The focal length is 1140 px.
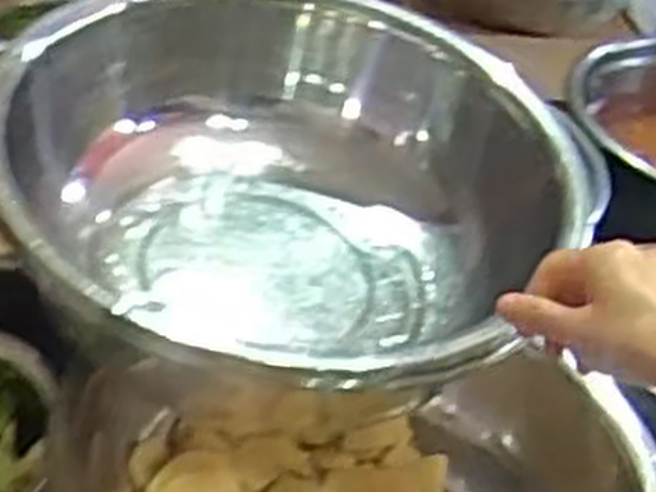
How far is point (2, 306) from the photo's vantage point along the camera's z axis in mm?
1025

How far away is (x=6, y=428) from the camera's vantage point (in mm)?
764

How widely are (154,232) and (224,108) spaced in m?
0.12

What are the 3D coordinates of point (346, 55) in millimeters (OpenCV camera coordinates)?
(12, -138, 840)

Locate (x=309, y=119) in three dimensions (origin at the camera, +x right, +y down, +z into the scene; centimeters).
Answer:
(-1.5, -9.8, 89.4)

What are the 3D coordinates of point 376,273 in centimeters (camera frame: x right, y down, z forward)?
(3.5, 2.0, 83.8)

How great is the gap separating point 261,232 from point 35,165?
8.56 inches

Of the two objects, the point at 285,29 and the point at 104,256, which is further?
the point at 285,29

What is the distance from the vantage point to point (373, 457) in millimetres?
865

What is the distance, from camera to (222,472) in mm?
818

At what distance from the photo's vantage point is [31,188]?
0.67 metres

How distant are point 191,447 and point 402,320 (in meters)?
0.18

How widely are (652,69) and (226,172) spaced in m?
0.54

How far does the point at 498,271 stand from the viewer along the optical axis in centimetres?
70.5

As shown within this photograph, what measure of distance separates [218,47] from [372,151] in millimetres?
166

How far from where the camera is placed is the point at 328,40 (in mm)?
835

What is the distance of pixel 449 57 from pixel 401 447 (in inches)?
11.56

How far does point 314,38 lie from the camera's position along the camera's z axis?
0.83 m

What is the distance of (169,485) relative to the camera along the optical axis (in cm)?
79.3
